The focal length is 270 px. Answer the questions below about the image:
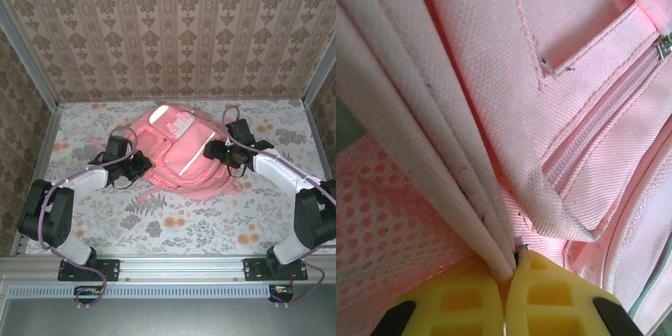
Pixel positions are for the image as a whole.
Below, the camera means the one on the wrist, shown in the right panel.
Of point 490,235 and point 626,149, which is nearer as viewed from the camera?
point 490,235

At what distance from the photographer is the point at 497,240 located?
0.076 metres

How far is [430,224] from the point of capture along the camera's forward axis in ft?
0.244

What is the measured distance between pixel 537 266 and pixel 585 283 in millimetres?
14

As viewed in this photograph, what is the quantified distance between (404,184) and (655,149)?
115 mm

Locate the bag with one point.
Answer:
[482,84]

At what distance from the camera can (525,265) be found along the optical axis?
0.080 m

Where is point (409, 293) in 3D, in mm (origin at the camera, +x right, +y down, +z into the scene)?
(-23, 31, 66)

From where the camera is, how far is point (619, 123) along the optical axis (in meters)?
0.114

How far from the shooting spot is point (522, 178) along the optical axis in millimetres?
86

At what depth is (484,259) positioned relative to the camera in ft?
0.246

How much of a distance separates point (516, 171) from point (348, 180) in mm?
46

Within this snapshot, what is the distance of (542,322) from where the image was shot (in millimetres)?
59

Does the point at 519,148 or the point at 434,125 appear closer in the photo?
the point at 434,125

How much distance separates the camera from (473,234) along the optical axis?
0.231ft

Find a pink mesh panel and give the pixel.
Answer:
(349, 231)

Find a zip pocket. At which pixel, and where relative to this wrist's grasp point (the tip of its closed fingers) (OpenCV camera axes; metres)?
(601, 133), offset (0.039, -0.048, 0.016)

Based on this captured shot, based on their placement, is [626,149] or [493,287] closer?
[493,287]

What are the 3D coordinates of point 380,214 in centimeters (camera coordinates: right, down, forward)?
(-3.2, 1.2, 6.9)

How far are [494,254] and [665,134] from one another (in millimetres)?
108
